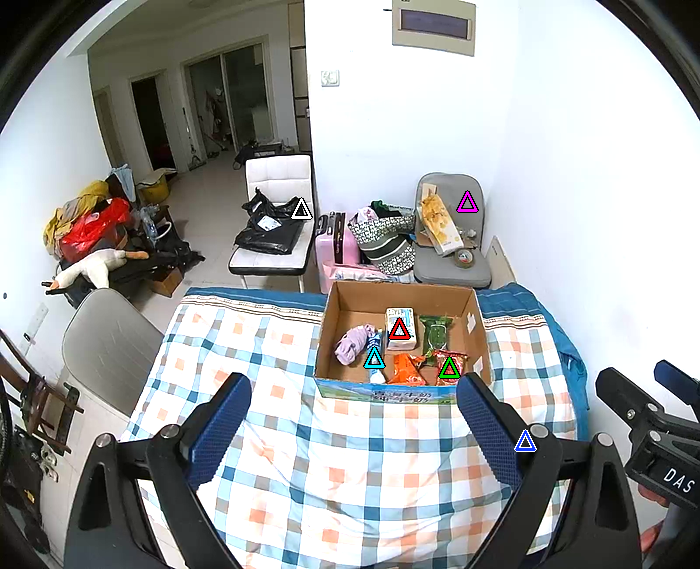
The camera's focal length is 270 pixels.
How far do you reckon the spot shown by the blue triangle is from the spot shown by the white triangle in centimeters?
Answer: About 148.1 cm
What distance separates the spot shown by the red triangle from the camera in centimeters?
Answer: About 57.5 cm
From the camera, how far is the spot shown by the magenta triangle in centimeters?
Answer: About 123.2 cm
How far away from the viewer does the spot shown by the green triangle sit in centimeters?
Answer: About 50.8 cm
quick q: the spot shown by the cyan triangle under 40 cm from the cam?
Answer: No
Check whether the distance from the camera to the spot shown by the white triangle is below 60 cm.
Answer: No
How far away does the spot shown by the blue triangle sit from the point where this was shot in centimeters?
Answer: About 6.2 cm
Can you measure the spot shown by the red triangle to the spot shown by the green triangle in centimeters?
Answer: About 13.8 cm
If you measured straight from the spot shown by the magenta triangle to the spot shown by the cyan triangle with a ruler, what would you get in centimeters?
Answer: About 108.4 cm
